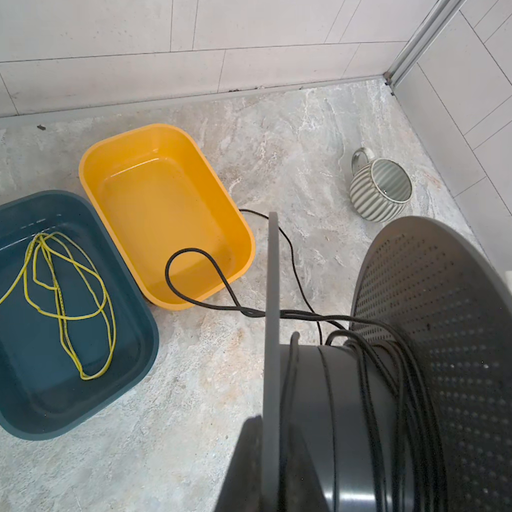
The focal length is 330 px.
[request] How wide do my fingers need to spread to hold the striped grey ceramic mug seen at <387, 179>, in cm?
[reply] 10.2
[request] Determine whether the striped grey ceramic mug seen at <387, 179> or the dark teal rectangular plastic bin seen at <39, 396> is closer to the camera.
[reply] dark teal rectangular plastic bin
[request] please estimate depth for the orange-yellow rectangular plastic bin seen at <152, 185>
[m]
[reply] 0.515
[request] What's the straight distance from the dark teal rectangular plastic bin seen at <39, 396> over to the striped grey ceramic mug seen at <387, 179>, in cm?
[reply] 60.1
